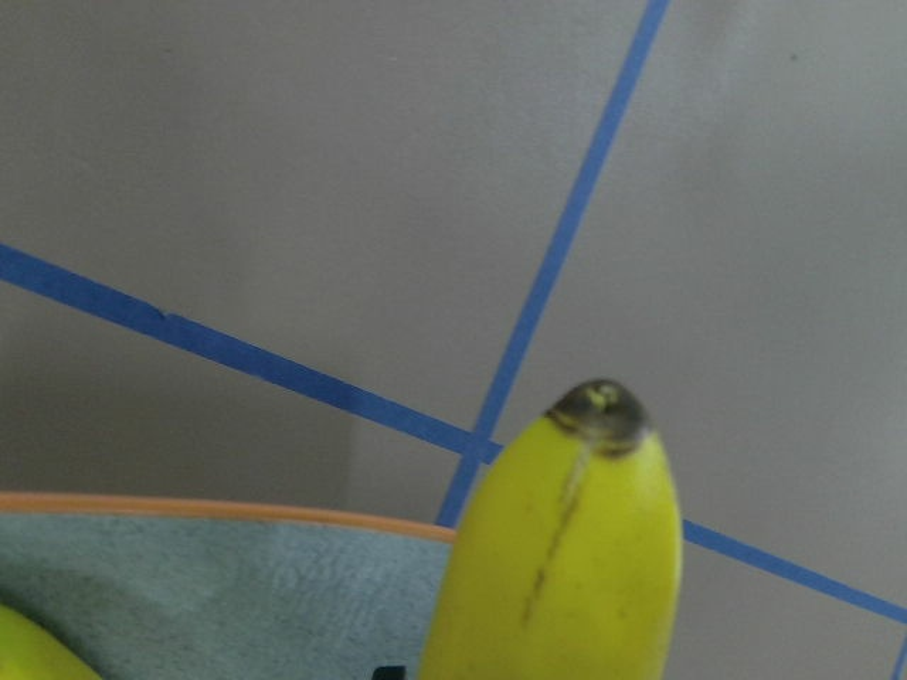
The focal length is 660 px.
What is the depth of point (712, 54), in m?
0.318
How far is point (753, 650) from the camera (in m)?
0.390
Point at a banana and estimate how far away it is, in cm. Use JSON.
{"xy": [561, 581], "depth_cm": 13.0}
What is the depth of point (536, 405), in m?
0.296
